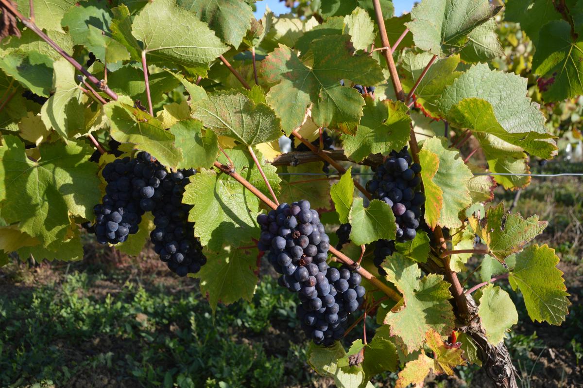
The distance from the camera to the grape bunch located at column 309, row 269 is 53.8 cm.
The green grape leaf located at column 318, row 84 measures 11.0 cm across.
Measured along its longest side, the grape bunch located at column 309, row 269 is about 13.5 cm.
